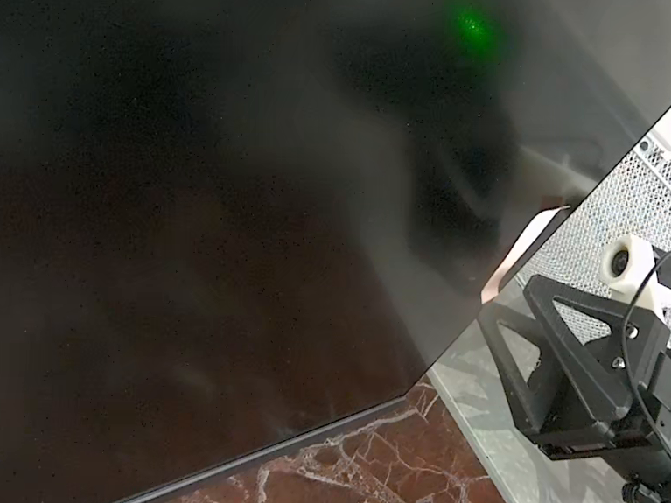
closer: the surface at (x=653, y=226) or the surface at (x=37, y=501) ... the surface at (x=37, y=501)
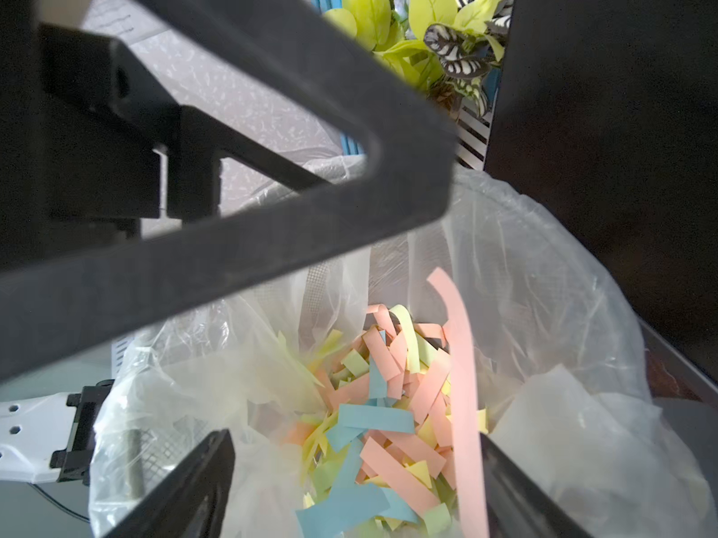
closer: the surface at (x=645, y=443) or the surface at (x=154, y=341) ... the surface at (x=645, y=443)
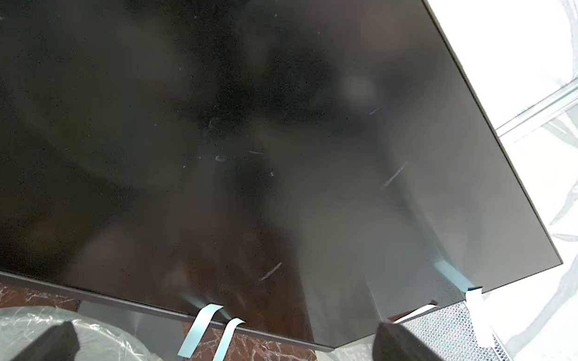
closer: the surface at (x=370, y=95) or the surface at (x=269, y=62) ... the surface at (x=269, y=62)
